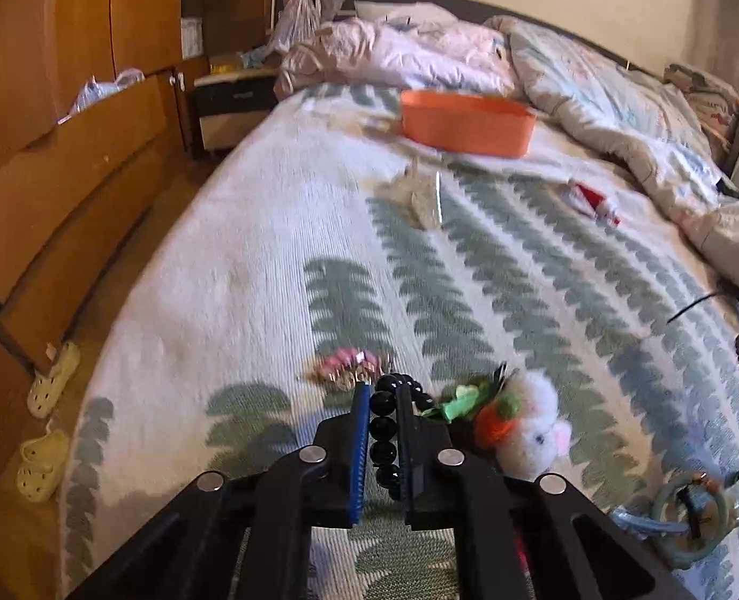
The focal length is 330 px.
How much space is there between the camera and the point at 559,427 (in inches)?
5.43

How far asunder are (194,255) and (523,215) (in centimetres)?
32.0

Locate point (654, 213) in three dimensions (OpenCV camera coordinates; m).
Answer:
(0.442, -0.140, 0.360)

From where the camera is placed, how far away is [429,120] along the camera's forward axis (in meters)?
0.392

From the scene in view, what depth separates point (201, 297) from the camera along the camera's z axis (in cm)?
20.7

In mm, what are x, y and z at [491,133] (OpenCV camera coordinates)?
(166, -229, 390)

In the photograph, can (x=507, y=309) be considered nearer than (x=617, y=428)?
No

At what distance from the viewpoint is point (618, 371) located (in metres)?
0.177

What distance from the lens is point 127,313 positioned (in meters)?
0.217

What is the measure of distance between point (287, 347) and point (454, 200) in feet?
0.773

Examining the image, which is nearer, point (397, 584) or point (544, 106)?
point (397, 584)

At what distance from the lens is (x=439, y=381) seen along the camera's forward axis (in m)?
0.175

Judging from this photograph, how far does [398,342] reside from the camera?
19.1cm

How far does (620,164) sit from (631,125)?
0.743m

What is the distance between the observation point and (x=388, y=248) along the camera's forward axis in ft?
0.829

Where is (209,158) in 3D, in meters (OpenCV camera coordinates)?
(-0.789, -0.700, 1.391)

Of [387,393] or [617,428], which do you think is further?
[617,428]

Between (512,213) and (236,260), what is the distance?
270mm

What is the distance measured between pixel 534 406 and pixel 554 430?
19mm

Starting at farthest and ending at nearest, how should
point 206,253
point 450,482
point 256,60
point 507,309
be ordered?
point 256,60, point 206,253, point 507,309, point 450,482

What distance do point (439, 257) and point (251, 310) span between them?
0.145 meters

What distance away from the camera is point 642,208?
36.3cm

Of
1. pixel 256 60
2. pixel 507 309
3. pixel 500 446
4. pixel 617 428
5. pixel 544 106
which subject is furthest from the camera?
pixel 256 60
